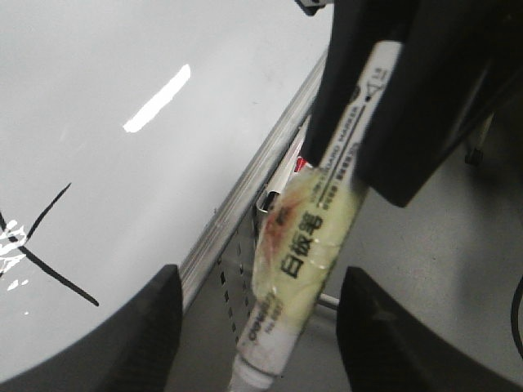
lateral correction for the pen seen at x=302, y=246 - Right
